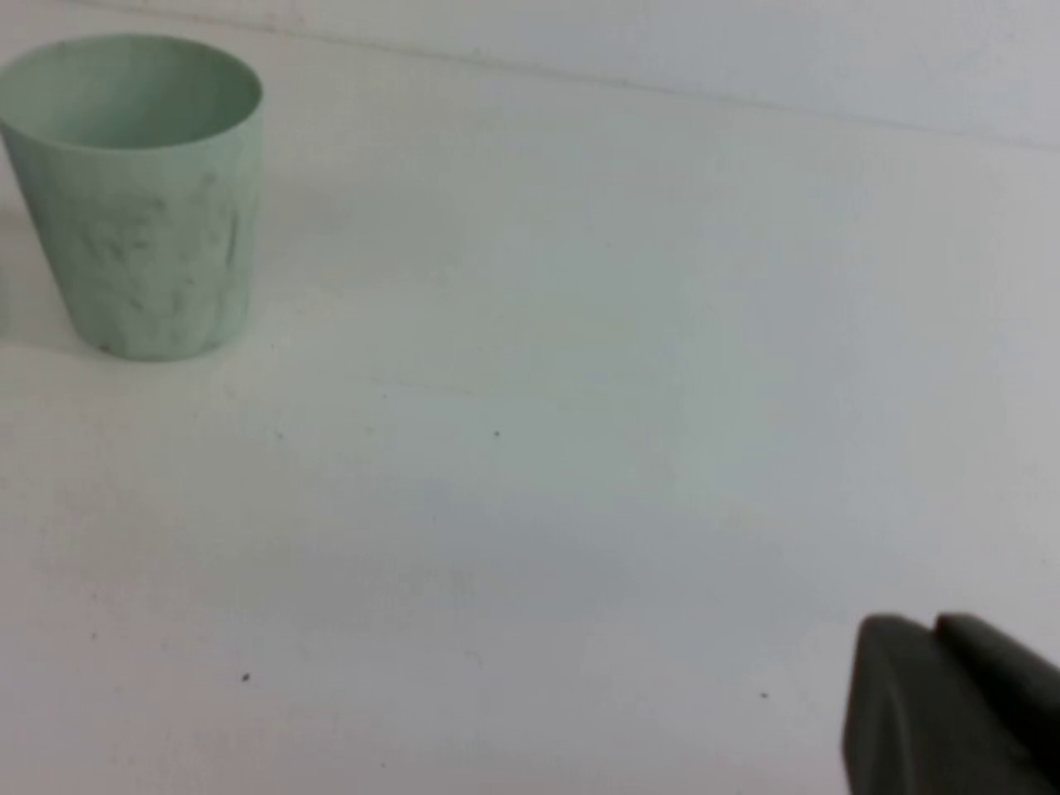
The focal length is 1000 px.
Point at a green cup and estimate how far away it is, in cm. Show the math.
Position in the image: (130, 131)
Opposite edges: (131, 35), (131, 358)
Apparent size = 358 - 35 = 323 px
Actual size ≈ 10.5 cm
Depth = focal length * actual size / apparent size = 1000 * 10.5 / 323 = 32.5 cm
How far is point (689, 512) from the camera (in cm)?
32.3
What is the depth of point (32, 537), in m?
0.28
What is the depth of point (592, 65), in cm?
55.8
